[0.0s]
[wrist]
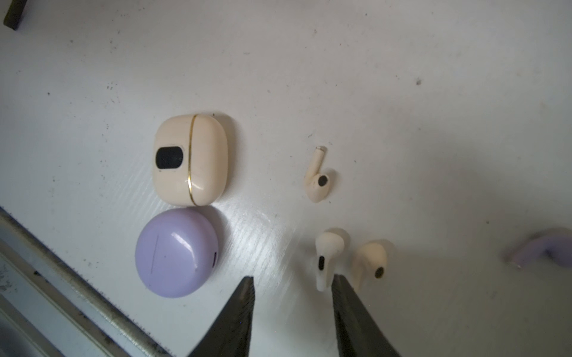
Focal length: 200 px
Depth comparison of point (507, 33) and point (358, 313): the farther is point (507, 33).
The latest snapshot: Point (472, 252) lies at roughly 11 cm from the camera.
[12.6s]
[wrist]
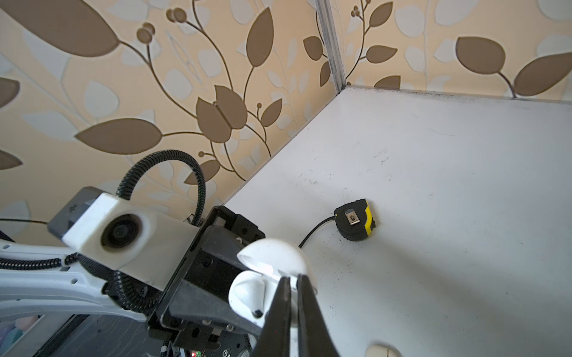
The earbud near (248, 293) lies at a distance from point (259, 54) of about 64 cm.
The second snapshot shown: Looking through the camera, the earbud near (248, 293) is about 11 cm away.
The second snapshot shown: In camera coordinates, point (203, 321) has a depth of 14 cm.
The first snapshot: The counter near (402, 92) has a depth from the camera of 12 cm.
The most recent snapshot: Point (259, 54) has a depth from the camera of 61 cm.
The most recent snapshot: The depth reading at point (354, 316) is 32 cm.
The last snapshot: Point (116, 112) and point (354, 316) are 61 cm apart.
